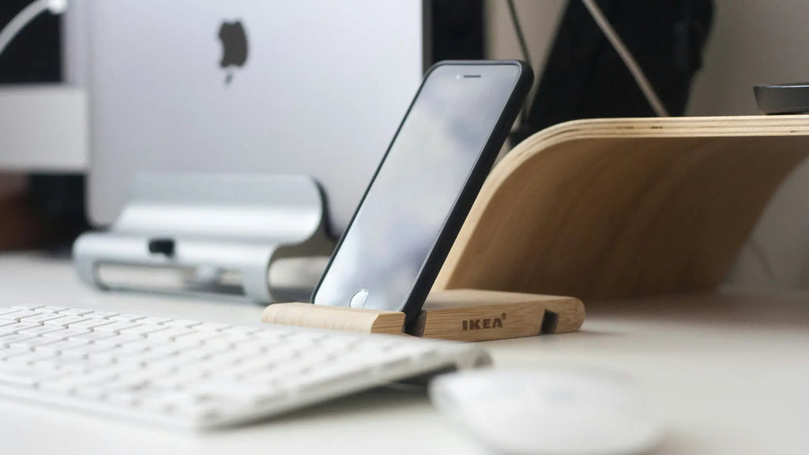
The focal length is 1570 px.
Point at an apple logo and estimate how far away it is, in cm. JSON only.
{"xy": [232, 47], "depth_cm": 96.2}
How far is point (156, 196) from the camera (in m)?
0.993
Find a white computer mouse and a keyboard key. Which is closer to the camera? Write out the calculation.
White computer mouse: pixel (547, 411), depth ≈ 50.3 cm
Keyboard key: pixel (61, 346), depth ≈ 63.5 cm
Comparison: 50.3 < 63.5
Answer: white computer mouse
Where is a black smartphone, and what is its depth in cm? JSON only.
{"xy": [426, 187], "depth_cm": 75.8}
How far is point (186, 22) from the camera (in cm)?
99.3
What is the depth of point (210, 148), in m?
0.978
